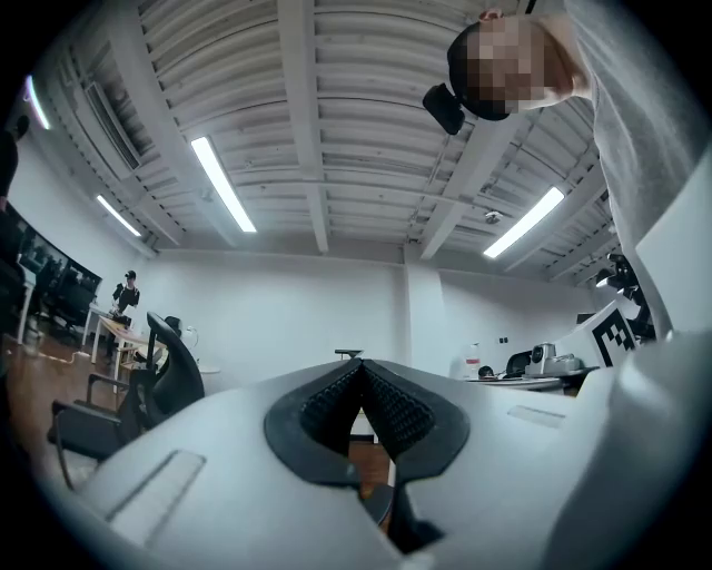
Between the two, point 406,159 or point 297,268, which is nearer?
point 406,159

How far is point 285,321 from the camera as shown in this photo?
2297 mm

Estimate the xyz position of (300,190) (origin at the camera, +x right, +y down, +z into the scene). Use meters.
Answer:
(-0.731, -1.161, 1.953)

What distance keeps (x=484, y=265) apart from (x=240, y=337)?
441.7cm

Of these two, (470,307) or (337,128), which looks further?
(470,307)

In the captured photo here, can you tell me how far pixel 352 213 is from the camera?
2.283 metres

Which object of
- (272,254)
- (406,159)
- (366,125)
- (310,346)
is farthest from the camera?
(272,254)

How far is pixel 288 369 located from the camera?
203.8 centimetres

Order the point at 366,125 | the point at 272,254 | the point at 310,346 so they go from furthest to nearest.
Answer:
1. the point at 272,254
2. the point at 310,346
3. the point at 366,125

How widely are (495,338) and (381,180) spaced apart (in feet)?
10.105

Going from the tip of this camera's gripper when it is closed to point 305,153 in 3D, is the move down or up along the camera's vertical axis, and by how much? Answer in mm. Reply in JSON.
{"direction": "up", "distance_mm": 1189}

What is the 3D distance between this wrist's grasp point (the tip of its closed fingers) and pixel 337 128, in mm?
1889

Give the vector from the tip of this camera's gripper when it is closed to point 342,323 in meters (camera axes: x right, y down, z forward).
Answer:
(-0.231, 0.556, 2.235)

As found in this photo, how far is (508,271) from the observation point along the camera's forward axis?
2.853 meters

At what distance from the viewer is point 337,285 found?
2.564m

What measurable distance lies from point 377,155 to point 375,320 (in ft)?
6.822

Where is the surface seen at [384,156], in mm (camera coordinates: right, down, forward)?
(276, -1292, 1498)

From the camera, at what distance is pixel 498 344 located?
2.298m

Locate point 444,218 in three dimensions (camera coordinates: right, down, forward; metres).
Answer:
(1.039, -0.745, 1.816)

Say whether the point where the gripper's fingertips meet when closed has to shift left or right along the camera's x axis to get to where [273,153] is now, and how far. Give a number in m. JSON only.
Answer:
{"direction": "left", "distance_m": 0.929}

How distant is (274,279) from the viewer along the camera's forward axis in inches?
99.78

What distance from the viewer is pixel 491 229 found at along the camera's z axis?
2247 millimetres

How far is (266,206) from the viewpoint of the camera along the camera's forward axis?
217.2cm

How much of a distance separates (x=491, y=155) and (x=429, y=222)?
1242mm

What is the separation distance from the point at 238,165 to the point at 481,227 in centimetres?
350.0

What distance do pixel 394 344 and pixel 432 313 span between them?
0.696 metres

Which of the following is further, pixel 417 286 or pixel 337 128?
pixel 417 286
